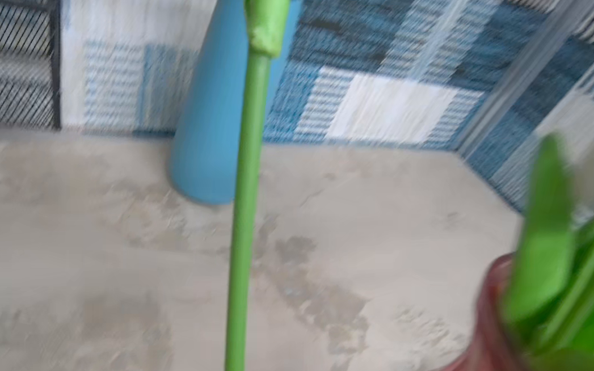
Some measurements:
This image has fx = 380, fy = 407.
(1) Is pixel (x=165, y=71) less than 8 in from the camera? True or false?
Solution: false
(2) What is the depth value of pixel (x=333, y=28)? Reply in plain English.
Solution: The estimated depth of pixel (x=333, y=28) from the camera is 23.3 in.
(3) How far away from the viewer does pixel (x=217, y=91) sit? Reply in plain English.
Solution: As far as I can tell, pixel (x=217, y=91) is 14.6 in from the camera.
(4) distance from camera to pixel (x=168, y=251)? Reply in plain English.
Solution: The photo places pixel (x=168, y=251) at a depth of 14.7 in.
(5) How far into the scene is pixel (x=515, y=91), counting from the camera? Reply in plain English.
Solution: The scene depth at pixel (x=515, y=91) is 33.4 in.
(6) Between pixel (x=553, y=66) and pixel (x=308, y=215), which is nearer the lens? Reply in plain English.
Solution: Pixel (x=308, y=215) and pixel (x=553, y=66) differ in depth, and the closer of them is pixel (x=308, y=215).
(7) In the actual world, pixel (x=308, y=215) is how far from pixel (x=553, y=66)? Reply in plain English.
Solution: Measured point to point, pixel (x=308, y=215) and pixel (x=553, y=66) are 22.5 in apart.
